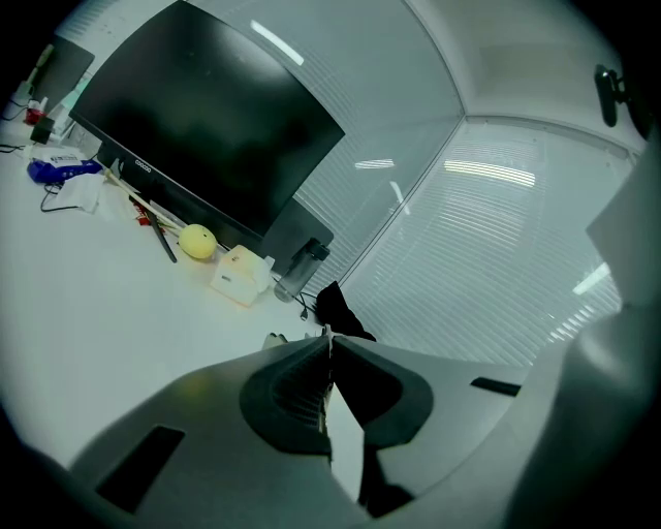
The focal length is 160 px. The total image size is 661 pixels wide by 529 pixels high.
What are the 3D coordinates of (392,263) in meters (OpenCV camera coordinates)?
(0.274, 0.003, 0.658)

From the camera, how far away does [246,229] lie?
325 millimetres

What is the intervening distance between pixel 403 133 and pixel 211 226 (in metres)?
0.863

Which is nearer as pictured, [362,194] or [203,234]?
[203,234]

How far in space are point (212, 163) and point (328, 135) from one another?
272 millimetres

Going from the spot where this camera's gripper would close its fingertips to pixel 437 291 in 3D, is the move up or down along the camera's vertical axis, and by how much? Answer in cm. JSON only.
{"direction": "down", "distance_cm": 4.7}

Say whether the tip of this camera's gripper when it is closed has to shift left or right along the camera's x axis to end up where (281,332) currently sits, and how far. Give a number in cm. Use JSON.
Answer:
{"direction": "left", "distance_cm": 11.3}

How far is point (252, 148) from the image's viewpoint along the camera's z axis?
256 millimetres

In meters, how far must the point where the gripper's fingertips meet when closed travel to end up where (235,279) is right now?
0.245

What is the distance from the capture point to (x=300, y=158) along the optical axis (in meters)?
0.316

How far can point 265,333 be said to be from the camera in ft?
0.897

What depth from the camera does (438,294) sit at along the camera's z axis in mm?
473

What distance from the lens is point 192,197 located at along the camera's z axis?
0.775 feet

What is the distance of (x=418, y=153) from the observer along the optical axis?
2.158 ft

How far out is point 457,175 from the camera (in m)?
0.613

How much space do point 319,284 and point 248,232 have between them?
446 mm

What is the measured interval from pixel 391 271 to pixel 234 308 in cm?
58.7

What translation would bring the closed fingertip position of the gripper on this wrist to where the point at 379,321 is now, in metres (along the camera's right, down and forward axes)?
(0.182, 0.175, 0.462)

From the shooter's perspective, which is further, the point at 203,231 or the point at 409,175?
the point at 409,175

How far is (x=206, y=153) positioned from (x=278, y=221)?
263 mm

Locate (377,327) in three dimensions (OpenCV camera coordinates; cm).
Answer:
(18.1, 24.7, 56.6)

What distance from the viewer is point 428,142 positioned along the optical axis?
25.65 inches

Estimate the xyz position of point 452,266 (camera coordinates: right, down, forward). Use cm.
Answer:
(44.1, 1.0, 48.0)

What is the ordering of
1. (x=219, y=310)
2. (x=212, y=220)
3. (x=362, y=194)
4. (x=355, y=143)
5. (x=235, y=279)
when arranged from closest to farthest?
(x=219, y=310) → (x=235, y=279) → (x=212, y=220) → (x=355, y=143) → (x=362, y=194)

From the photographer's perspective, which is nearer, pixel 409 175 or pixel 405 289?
pixel 405 289

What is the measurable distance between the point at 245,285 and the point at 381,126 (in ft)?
2.473

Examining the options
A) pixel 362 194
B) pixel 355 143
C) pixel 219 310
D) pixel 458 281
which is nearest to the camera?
pixel 219 310
